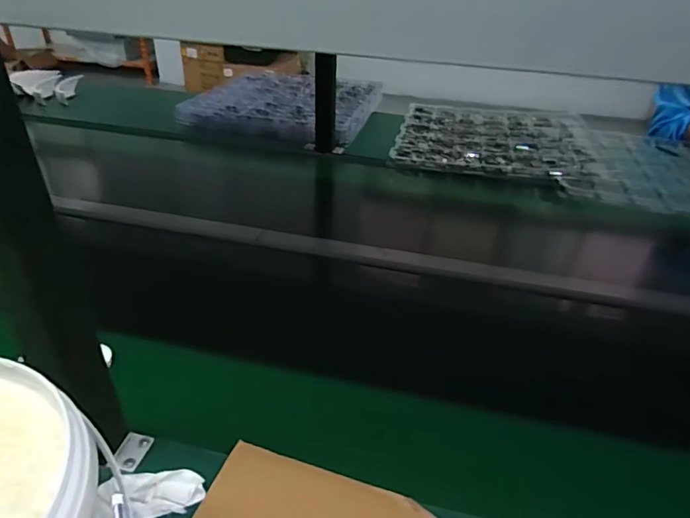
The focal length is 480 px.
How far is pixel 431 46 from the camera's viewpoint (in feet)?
0.766

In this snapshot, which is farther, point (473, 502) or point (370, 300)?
point (370, 300)

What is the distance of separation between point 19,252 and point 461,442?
1.276 m

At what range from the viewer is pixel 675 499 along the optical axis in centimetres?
105.3

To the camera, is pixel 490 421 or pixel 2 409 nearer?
pixel 2 409

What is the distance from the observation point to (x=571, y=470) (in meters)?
1.152

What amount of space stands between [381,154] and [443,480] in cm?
92.1

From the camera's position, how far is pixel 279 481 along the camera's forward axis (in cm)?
46.9

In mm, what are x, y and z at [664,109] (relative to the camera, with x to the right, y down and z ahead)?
(957, -447, 1425)

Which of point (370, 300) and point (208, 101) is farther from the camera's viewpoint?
point (370, 300)

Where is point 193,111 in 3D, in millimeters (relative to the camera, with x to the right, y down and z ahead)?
(-436, -422, 1363)

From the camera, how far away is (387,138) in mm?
1293

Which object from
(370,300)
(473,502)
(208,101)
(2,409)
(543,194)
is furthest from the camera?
(370,300)

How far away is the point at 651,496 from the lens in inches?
42.82

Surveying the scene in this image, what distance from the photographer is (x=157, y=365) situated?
2.029 ft

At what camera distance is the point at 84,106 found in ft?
5.151

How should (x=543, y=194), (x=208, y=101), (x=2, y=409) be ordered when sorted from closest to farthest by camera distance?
(x=2, y=409), (x=543, y=194), (x=208, y=101)

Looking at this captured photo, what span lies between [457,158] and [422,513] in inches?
36.20

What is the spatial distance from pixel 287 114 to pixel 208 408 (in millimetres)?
922

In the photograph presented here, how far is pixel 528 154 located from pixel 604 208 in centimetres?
25.1

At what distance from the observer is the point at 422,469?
53.53 inches

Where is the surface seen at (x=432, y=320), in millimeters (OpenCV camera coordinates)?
(272, 191, 1484)

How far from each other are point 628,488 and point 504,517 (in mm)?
300
